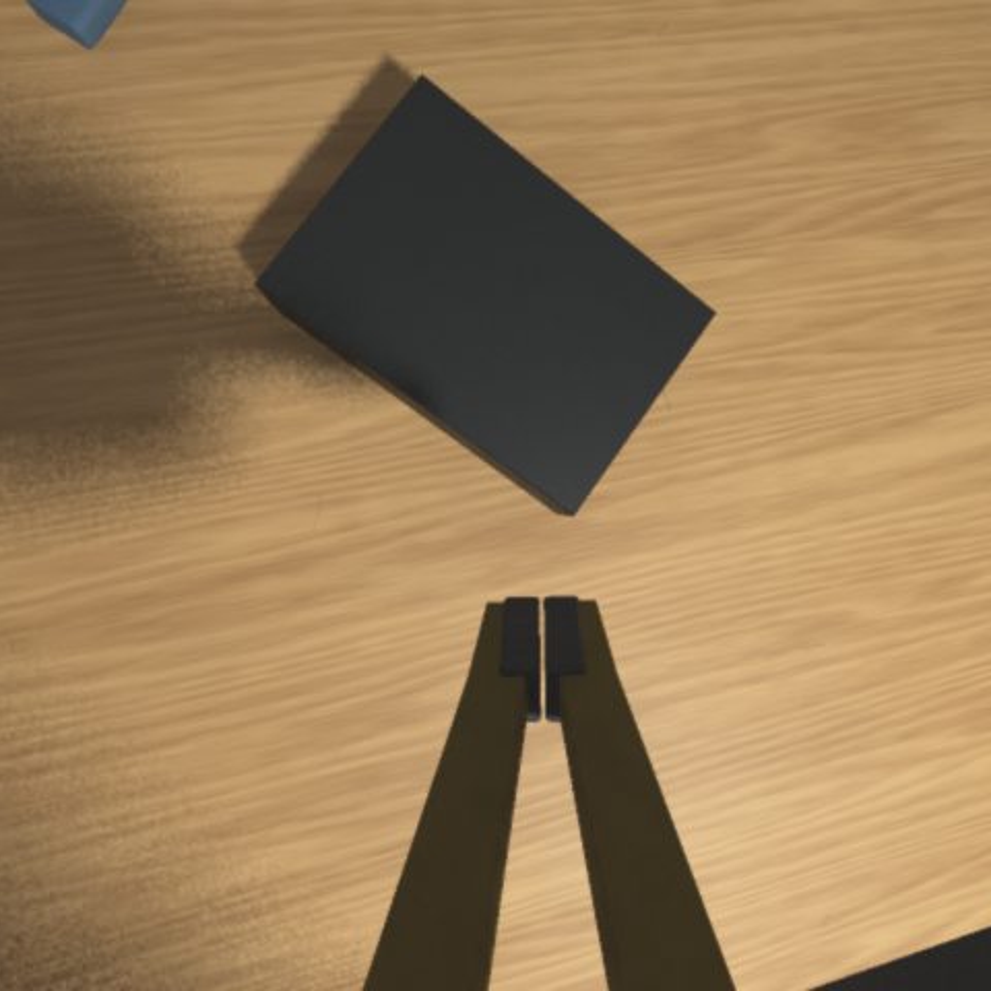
Identify whether the box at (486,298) is left or right of the gripper in the image.
A: right B: left
-> B
Relative to the gripper, how far over to the left or right is the surface at (987,54)?
A: right 18.6 cm B: left 18.6 cm
-> A
How much do the fingers need to go left or right to get in line with the surface at (85,814)?
A: right 14.7 cm B: left 14.7 cm
-> B
